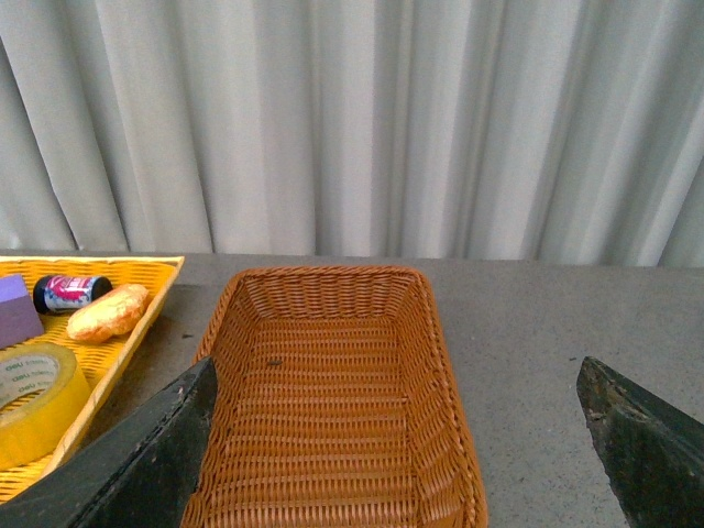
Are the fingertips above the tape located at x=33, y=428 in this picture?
yes
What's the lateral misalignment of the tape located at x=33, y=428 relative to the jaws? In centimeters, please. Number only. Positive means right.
-28.0
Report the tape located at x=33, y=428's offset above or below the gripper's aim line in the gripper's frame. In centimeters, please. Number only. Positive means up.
-23.3
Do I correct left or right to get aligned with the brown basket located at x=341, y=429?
left
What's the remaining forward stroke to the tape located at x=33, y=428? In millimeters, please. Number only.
175
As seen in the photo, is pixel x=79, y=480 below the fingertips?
yes
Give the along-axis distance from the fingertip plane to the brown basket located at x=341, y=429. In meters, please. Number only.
0.203
